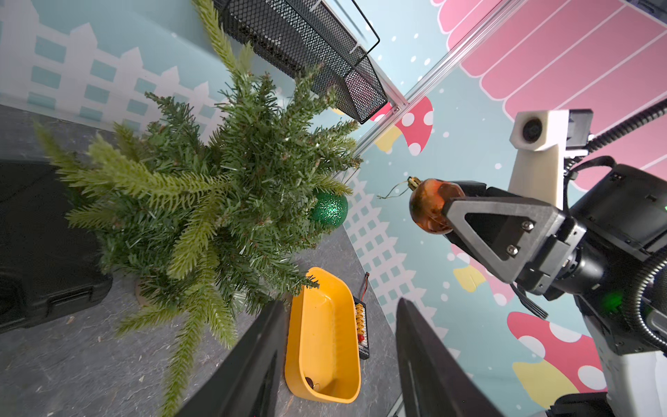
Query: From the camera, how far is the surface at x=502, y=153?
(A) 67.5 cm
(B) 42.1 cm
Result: (A)
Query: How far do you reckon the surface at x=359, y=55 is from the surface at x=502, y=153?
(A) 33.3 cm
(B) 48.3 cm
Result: (B)
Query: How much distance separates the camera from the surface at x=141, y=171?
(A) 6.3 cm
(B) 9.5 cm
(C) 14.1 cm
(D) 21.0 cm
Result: (C)
